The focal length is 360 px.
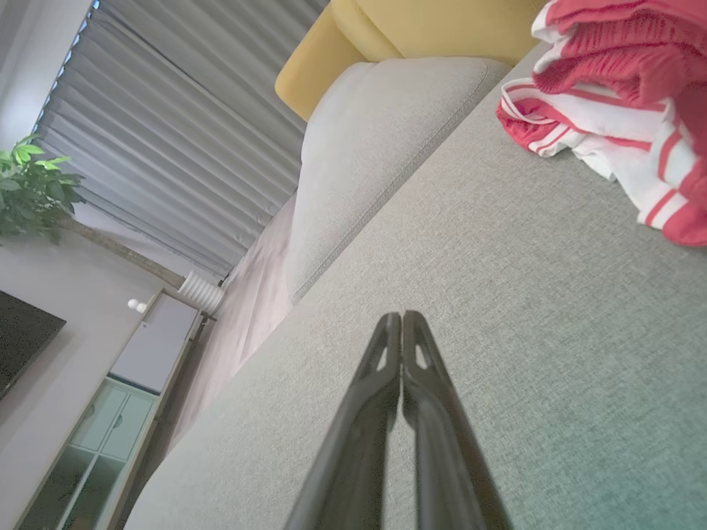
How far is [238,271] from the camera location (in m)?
3.76

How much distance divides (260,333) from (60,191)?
8.786 ft

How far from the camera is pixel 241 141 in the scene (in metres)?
3.61

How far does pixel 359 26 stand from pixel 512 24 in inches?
53.04

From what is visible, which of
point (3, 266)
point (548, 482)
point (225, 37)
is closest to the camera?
point (548, 482)

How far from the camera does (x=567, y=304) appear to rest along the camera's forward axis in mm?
154

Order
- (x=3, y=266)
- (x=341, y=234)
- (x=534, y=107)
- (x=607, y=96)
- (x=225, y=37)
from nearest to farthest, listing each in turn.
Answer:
(x=607, y=96)
(x=534, y=107)
(x=341, y=234)
(x=3, y=266)
(x=225, y=37)

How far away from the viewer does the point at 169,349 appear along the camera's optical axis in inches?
105.16

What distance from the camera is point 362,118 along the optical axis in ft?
2.83

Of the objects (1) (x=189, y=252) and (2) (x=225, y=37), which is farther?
(1) (x=189, y=252)

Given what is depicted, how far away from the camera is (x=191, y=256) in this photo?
13.496 feet

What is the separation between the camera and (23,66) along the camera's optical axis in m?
3.05

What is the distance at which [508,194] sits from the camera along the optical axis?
231 mm

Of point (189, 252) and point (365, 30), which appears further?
point (189, 252)

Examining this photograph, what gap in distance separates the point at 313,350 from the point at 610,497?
0.25 metres

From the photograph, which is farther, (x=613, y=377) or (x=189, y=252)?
(x=189, y=252)

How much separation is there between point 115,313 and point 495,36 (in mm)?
3302

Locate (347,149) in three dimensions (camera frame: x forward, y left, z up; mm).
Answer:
(789, 9, 241)

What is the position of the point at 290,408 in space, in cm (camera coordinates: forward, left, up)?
(29.6, 5.2, -11.8)

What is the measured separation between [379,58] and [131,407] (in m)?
2.33

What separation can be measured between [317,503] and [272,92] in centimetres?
380.2

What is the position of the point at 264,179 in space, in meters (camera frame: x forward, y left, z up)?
(3.787, 0.864, 0.834)

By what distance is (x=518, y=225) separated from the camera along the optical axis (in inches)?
8.13
